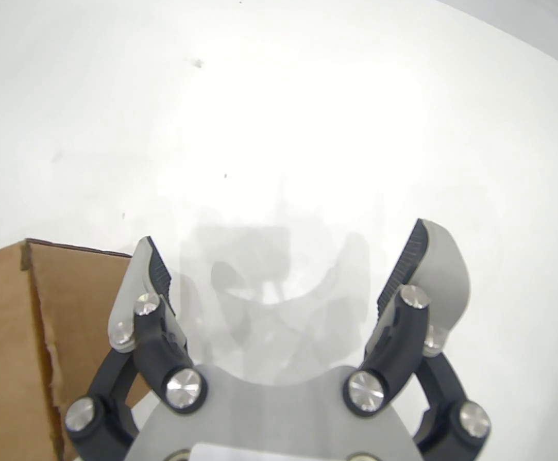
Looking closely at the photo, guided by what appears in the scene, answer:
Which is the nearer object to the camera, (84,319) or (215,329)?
(84,319)

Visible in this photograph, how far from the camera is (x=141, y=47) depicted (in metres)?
0.209

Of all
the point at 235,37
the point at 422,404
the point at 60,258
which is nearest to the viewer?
the point at 60,258

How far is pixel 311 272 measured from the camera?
17.3cm

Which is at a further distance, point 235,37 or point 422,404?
point 235,37

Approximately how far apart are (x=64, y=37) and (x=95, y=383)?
1.009ft

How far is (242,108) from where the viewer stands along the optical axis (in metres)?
0.199

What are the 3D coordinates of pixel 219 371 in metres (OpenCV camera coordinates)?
(-0.014, 0.036, 0.062)

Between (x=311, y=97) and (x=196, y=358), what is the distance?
0.705ft

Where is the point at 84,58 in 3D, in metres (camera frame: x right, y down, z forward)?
(-0.176, -0.156, 0.205)

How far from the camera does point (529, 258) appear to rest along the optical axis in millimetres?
181

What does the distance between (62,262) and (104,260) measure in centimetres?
2.7

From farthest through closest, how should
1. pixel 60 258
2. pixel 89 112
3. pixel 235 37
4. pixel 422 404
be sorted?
pixel 235 37 > pixel 89 112 > pixel 422 404 > pixel 60 258

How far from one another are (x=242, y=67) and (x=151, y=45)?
8.9 centimetres

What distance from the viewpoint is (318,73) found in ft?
0.686

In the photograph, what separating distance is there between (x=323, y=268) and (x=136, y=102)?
203 mm

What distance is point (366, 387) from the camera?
58 mm

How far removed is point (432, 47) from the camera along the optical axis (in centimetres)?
22.0

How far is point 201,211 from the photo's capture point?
0.179 metres

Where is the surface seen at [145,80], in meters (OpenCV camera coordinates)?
(-0.113, -0.128, 0.201)

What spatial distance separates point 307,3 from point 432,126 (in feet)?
0.551

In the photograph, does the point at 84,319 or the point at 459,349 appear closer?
the point at 84,319

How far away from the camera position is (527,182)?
7.64 inches
